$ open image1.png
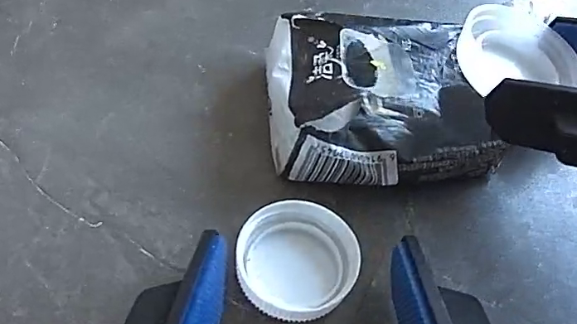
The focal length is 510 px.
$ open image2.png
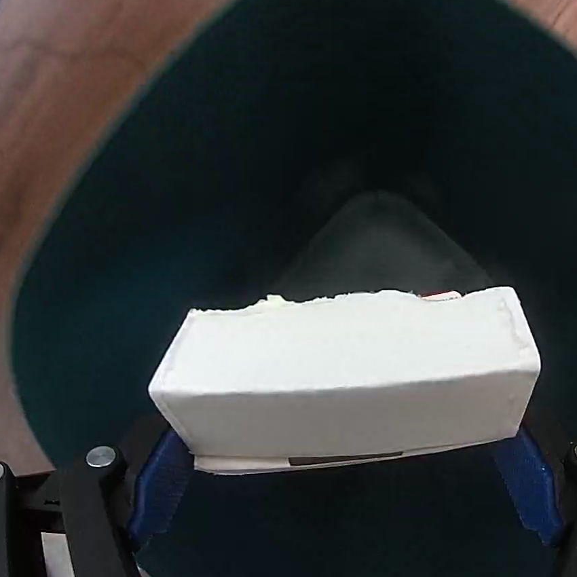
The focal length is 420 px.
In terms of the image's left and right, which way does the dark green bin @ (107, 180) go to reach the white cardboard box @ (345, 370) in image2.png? right
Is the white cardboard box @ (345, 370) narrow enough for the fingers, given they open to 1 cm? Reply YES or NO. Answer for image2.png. NO
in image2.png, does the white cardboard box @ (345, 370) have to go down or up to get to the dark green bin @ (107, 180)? up
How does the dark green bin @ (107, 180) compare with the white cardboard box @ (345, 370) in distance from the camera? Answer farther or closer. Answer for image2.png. farther
